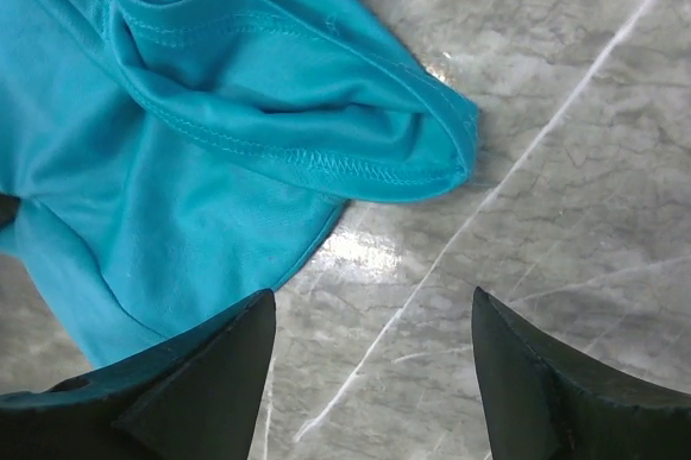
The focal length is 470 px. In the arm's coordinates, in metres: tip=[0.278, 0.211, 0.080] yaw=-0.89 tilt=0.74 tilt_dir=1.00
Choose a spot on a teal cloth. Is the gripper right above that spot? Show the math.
Teal cloth: pixel (200, 109)
Going straight down, the gripper lands at: (419, 258)
Offset right in the picture ~ -0.078 m
Offset up in the picture ~ 0.064 m
Picture right, in the arm's axes = (cos(yaw), sin(yaw)) = (cos(-0.89), sin(-0.89)) = (0.629, -0.777)
Picture up, in the arm's axes = (-sin(yaw), cos(yaw)) = (0.777, 0.629)
Move = offset right * picture right + offset up * picture up = -0.078 * (0.629, -0.777) + 0.064 * (0.777, 0.629) = (0.001, 0.101) m
New position = tip + move = (0.278, 0.211) + (0.001, 0.101) = (0.279, 0.312) m
Distance to move = sqrt(0.001**2 + 0.101**2) = 0.101 m
Lined up (within 0.02 m)? 0.101 >= 0.02, so no
